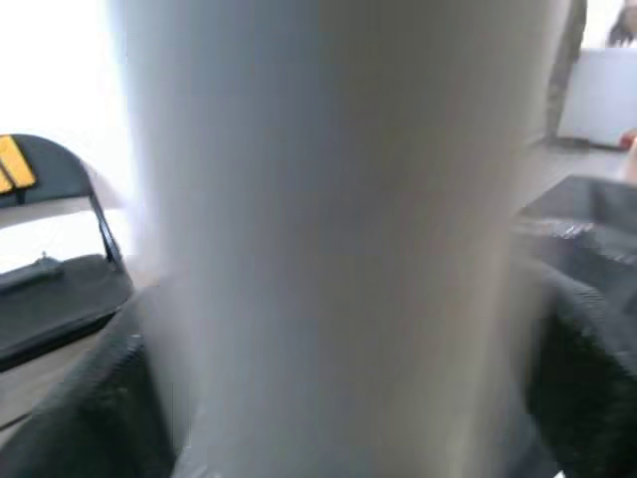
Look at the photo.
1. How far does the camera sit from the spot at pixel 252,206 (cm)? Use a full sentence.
The distance from the camera to the spot at pixel 252,206 is 5.8 cm.
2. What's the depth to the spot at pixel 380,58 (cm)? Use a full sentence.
The camera's distance to the spot at pixel 380,58 comes out to 5.2 cm.
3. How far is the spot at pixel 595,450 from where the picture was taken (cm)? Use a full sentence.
The spot at pixel 595,450 has a depth from the camera of 6.2 cm.
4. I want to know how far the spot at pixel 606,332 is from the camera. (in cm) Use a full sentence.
The spot at pixel 606,332 lies at roughly 6.1 cm from the camera.
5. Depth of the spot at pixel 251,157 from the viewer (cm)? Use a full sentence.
The picture puts the spot at pixel 251,157 at a depth of 5.7 cm.
